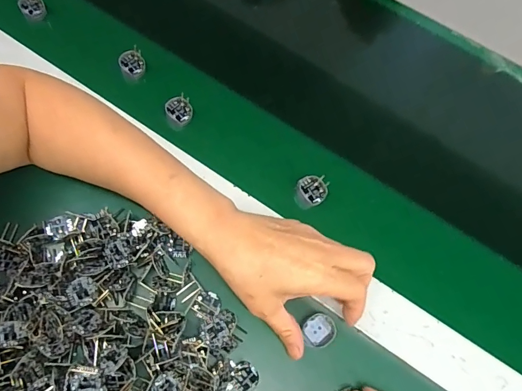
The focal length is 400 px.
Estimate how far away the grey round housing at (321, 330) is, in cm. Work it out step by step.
Opposite edges: (318, 311), (318, 348)
Real size ≈ 3.2 cm
Apparent size = 348 − 311 = 37 px
Distance = focal length × real size ÷ apparent size = 400 × 3.2 ÷ 37 = 34.6 cm
